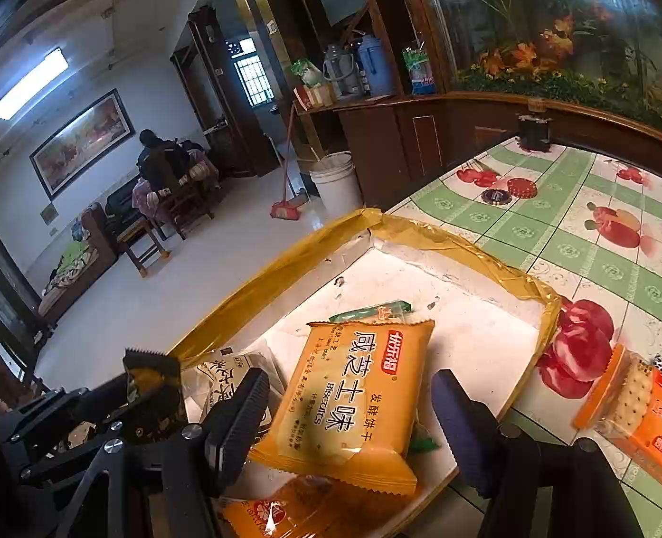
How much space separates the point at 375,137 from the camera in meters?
1.394

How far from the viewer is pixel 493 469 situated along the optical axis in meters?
0.055

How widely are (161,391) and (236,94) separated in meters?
3.781

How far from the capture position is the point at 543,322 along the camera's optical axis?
13.2cm

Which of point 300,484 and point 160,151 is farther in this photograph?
point 160,151

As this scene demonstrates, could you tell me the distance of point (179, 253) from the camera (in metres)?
2.528

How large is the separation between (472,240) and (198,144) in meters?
4.966

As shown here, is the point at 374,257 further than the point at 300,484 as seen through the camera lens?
Yes

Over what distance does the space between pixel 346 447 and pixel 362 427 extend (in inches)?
0.45

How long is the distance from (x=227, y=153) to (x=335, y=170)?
9.118 ft

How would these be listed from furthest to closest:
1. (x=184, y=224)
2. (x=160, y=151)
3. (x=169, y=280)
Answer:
(x=184, y=224) > (x=160, y=151) > (x=169, y=280)

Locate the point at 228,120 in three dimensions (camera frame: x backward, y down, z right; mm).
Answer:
(-3234, -1908, -1320)

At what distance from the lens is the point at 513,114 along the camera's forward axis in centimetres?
87.7

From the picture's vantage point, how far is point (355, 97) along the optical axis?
1393 millimetres

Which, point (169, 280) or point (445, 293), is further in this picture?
point (169, 280)

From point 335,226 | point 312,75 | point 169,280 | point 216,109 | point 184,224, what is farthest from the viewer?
point 216,109

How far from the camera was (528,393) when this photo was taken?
131 mm

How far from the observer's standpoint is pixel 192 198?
2.848m

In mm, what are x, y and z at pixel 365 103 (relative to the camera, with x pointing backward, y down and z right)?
(-1273, -820, 158)

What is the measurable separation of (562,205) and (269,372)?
340 millimetres

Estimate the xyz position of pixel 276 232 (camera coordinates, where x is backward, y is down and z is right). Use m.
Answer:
(-2.117, -0.268, -0.402)

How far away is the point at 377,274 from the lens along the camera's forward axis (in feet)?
0.807

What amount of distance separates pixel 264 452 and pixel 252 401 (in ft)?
0.183
